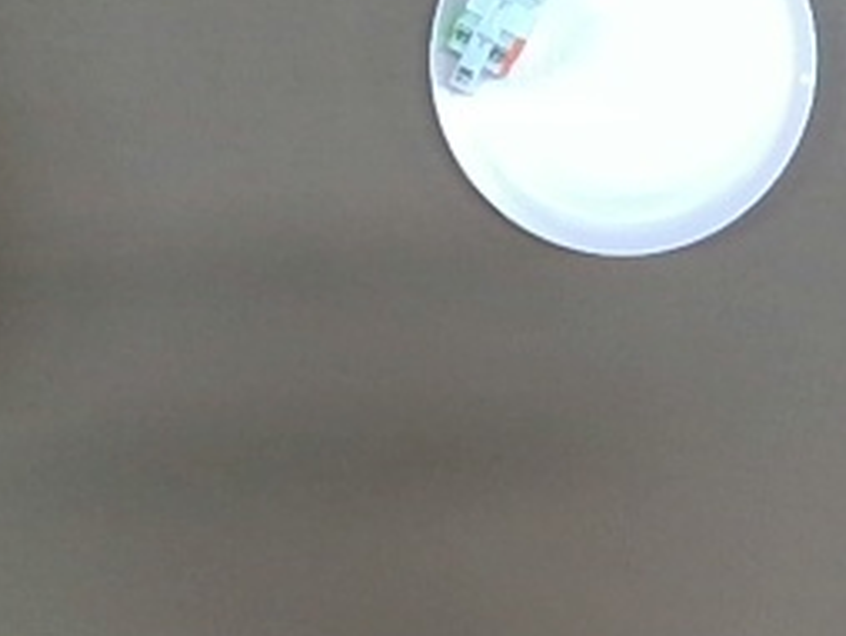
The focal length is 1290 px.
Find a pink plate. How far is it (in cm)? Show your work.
Pixel: (627, 61)
Edges: (431, 59), (817, 59)
Size in the image = 817 − 431 = 386 px
Physical size ≈ 18.5 cm
Distance from the camera = focal length × physical size / size in the image = 1290 × 18.5 / 386 = 61.8 cm
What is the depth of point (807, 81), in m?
0.618
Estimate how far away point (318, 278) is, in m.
0.658
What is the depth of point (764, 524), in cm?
67.1
